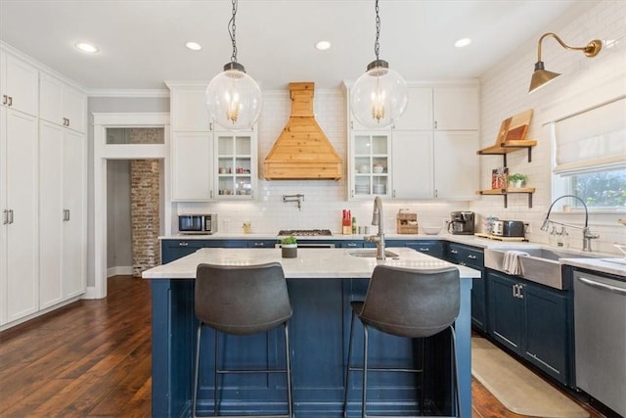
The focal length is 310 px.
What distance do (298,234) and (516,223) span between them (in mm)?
2448

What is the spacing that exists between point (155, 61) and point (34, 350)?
314cm

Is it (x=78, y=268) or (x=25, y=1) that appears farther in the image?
(x=78, y=268)

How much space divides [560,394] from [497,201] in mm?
2212

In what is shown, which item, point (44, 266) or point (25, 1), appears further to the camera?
point (44, 266)

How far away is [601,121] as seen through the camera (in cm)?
248

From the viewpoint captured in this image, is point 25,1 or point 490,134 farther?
point 490,134

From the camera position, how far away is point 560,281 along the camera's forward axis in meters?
2.08

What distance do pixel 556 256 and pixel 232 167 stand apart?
3.71 meters

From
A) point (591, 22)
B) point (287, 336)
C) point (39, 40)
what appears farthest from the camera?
point (39, 40)

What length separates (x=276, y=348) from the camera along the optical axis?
1.87m

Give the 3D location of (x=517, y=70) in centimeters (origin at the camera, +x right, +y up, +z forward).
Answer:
(227, 153, 344)

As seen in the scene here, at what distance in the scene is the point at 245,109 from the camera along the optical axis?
1969 mm

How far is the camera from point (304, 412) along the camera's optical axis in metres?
1.84

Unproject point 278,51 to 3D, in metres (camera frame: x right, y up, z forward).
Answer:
(-0.38, 1.71, 3.37)

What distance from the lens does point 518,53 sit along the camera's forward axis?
337 centimetres

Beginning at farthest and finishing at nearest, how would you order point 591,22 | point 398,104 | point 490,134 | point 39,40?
1. point 490,134
2. point 39,40
3. point 591,22
4. point 398,104

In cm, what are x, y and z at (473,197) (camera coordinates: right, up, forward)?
(216, 16, 417)

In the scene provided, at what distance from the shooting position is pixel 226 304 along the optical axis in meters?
1.46

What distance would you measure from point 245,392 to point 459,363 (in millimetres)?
1238

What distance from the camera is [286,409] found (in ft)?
6.09

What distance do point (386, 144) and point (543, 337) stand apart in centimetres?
277

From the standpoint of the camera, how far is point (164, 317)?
1655 mm
